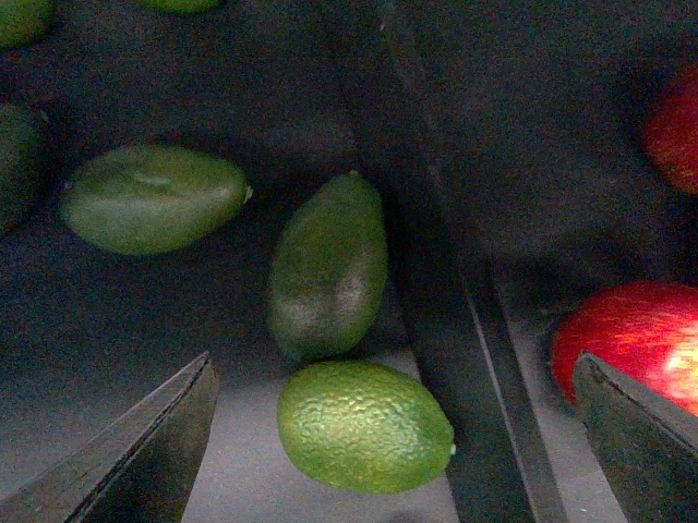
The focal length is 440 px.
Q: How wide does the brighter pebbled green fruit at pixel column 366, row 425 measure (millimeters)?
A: 54 mm
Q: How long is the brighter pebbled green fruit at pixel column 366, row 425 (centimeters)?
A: 7.6 cm
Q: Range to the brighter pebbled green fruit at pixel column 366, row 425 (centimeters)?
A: 17.7 cm
